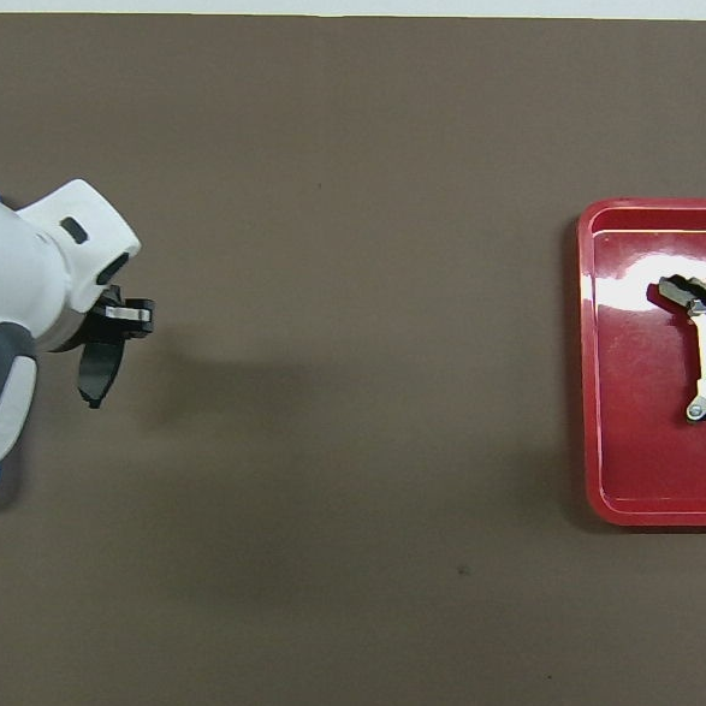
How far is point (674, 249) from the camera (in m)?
0.872
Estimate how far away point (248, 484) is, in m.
0.843
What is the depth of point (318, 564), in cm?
83.6
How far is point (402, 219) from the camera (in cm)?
87.7
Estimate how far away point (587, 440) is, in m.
0.832
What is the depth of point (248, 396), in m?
0.853
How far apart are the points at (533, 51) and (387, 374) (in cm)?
38.8
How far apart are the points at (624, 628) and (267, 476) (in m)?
0.390
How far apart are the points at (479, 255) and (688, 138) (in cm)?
26.0
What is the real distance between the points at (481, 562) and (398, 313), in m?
0.269
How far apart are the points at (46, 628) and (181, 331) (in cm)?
33.0
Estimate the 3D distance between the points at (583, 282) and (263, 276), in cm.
33.0
